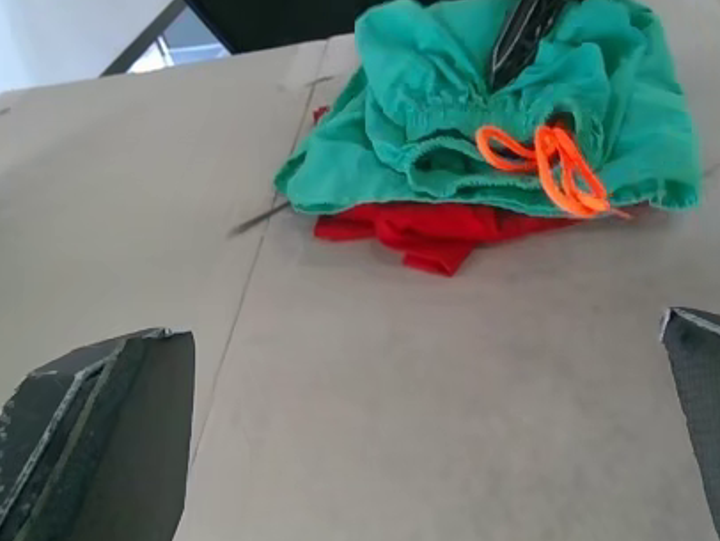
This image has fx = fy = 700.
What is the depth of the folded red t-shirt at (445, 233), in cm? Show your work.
Real size ≈ 4.2 cm
Endpoints: (445, 204), (445, 275)
Size in the image = 275 - 204 = 71 px
Depth = focal length * real size / size in the image = 700 * 4.2 / 71 = 41.4 cm
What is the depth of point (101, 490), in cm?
6.5
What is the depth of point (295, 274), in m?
0.447
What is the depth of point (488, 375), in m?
0.344
